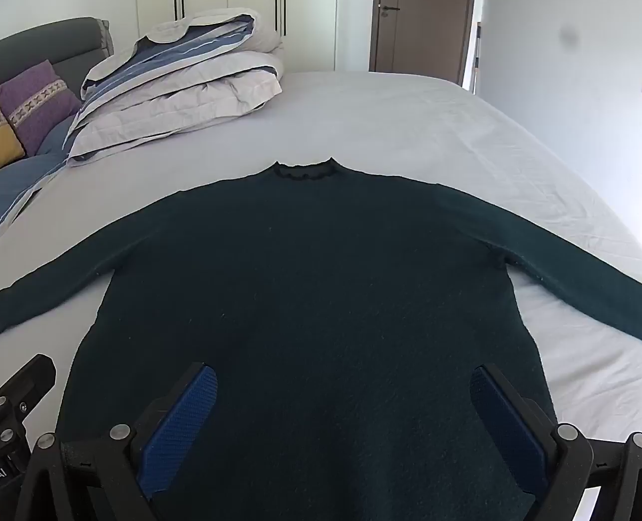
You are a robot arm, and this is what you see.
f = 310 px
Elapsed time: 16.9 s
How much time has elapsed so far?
16.9 s
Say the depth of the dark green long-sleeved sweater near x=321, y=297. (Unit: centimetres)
29.7 cm
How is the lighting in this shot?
Bright and fairly even
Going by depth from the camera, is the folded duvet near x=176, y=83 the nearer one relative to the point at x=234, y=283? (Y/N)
N
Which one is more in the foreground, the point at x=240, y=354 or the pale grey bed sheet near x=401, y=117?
the point at x=240, y=354
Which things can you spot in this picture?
A dark sweater, a bed with a pale sheet, folded bedding, cushions, a headboard, cabinets, a door and two gripper jaws.
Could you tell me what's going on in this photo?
A dark green long-sleeved top is spread out flat on a bed in a bedroom, with black and blue gripper jaws reaching in at the bottom.
